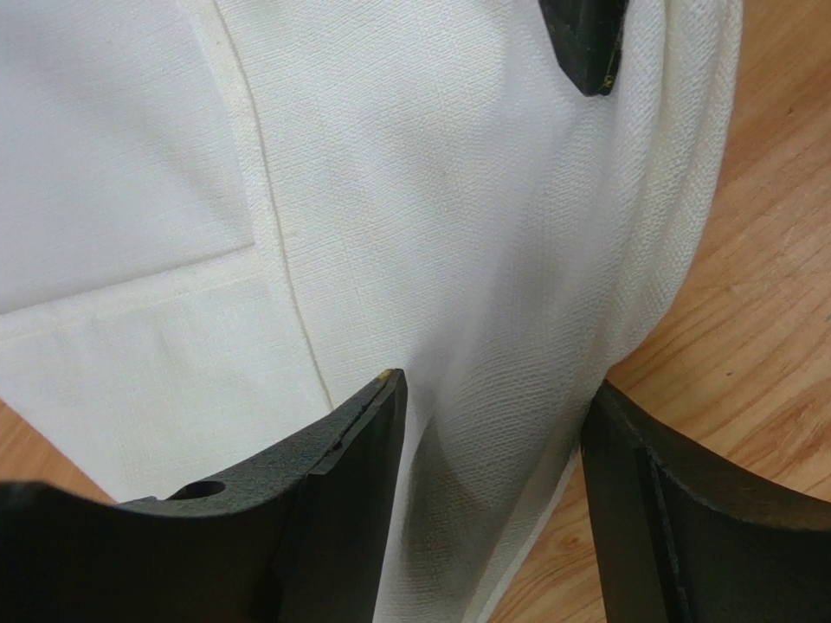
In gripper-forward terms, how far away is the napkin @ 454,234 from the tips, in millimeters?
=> 41 millimeters
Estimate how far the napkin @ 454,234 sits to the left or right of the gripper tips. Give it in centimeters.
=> 1.1 centimeters to the left
